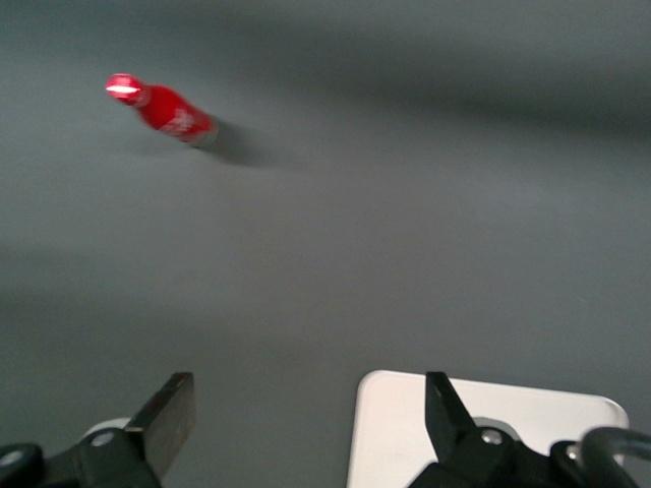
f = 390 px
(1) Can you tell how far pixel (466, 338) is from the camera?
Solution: About 0.56 m from the camera.
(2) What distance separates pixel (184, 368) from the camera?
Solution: 0.58 m or so.
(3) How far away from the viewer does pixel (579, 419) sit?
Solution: Depth: 0.56 m.
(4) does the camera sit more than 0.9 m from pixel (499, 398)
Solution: nope
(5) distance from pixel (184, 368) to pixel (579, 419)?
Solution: Looks like 0.58 m.
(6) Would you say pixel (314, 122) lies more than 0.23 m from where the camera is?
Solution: yep
